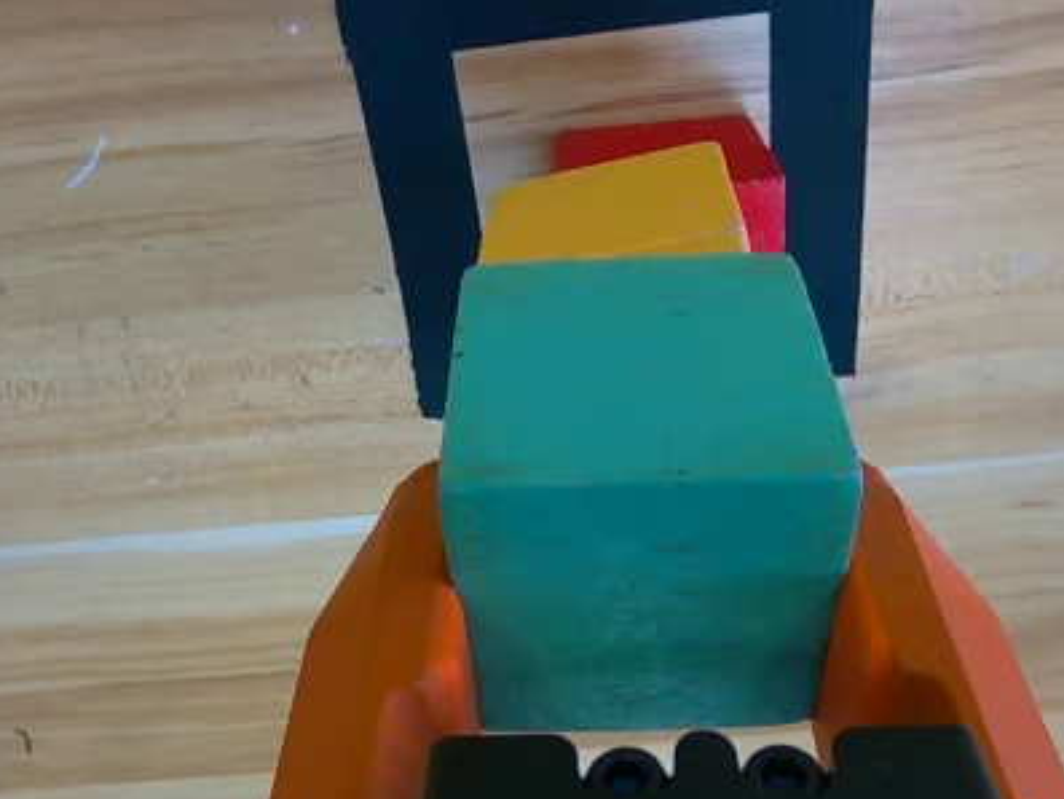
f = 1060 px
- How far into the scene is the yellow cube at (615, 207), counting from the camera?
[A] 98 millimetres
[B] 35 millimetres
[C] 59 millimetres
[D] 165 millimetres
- D
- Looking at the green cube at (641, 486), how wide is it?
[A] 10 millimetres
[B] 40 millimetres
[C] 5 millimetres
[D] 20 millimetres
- B
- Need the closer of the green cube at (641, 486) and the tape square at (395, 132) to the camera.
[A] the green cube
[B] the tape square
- A
